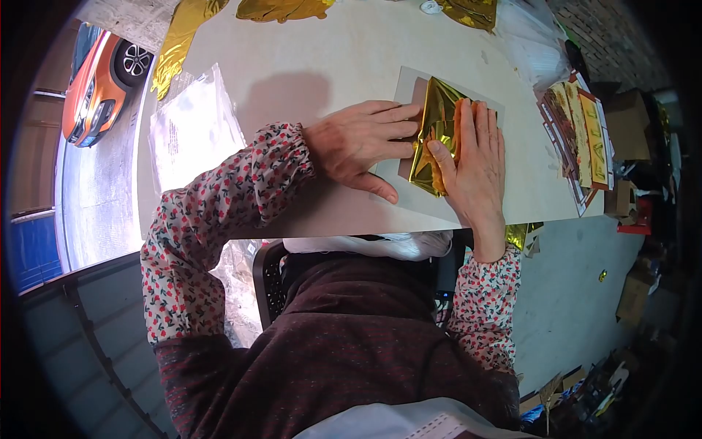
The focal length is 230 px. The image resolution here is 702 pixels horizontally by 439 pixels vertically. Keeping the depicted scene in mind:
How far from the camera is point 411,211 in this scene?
0.919 ft

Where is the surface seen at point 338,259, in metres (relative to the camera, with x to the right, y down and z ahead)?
(-0.034, 0.088, 0.477)

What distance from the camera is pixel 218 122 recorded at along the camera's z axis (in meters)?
0.277

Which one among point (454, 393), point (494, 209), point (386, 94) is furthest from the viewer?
point (386, 94)

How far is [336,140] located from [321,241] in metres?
0.291

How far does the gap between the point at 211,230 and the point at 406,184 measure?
235 mm

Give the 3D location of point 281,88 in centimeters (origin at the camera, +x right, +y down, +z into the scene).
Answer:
(-10.3, -18.2, 26.6)

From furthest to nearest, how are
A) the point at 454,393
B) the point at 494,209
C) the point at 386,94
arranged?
the point at 386,94
the point at 494,209
the point at 454,393

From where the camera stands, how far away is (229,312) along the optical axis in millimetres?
1240

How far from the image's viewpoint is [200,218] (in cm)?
18.9

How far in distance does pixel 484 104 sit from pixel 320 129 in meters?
0.228

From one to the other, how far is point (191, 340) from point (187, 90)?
396mm

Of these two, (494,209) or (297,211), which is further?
(297,211)

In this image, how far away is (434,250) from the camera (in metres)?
0.441

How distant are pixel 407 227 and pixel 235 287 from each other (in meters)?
1.320

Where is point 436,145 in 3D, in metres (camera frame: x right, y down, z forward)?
(0.093, -0.083, 0.236)

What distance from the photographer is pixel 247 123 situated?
0.274 m

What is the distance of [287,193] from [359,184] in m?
0.083

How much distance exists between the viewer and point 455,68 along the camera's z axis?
0.252 metres

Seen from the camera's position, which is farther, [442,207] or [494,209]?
[442,207]

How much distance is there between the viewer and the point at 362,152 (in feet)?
0.783

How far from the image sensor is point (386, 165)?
0.902 ft
